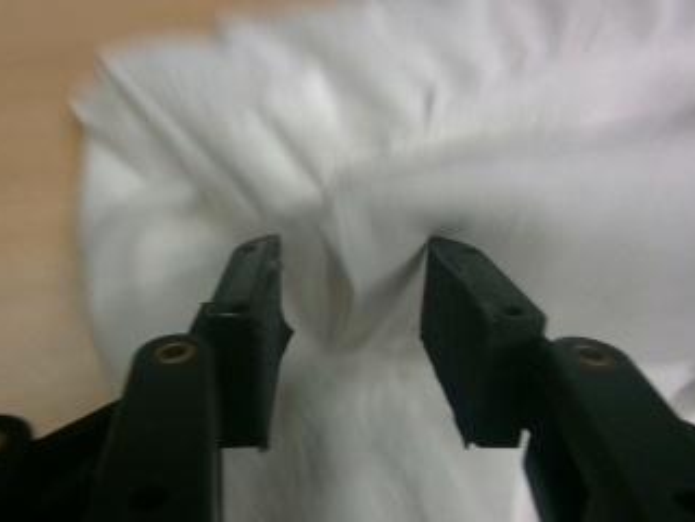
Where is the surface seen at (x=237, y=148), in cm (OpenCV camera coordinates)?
(-4.4, -4.5, 18.5)

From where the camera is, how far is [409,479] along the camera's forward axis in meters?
0.153

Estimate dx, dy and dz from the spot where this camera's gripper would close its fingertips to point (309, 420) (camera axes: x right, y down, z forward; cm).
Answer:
(-1.4, 4.6, 4.4)

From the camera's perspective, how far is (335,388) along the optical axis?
16.4cm

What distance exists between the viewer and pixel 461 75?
21.6cm

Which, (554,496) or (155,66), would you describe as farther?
(155,66)

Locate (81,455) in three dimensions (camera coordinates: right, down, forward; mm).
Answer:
(-37, 27, 63)

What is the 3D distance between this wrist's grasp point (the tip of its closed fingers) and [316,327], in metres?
0.056

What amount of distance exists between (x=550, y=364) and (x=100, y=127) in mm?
190

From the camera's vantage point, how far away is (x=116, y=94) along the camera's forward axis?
0.193 metres

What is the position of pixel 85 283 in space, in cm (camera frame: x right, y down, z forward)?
(-9.4, 0.8, 16.2)

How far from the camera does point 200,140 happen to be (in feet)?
0.611

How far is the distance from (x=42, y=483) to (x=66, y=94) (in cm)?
19.4

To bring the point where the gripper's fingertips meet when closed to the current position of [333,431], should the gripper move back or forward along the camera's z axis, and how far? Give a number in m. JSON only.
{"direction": "forward", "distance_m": 0.044}

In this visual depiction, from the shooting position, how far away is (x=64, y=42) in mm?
213

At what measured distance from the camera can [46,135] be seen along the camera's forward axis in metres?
0.187

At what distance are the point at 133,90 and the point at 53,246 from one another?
0.241 feet

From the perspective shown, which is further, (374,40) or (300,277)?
(374,40)

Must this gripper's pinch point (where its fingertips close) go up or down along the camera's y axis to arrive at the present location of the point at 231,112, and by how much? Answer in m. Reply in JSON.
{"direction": "up", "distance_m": 0.069}

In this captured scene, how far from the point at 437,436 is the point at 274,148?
0.123m

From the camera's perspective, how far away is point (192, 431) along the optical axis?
56 millimetres

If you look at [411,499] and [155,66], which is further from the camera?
[155,66]

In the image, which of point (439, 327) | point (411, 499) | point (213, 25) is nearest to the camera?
point (439, 327)

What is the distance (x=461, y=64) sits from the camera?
218mm

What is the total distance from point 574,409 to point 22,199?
0.636ft

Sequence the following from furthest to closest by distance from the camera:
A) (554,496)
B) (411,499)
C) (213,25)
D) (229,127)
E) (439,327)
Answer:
(213,25) > (229,127) > (411,499) > (439,327) > (554,496)

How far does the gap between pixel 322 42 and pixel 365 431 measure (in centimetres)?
16.7
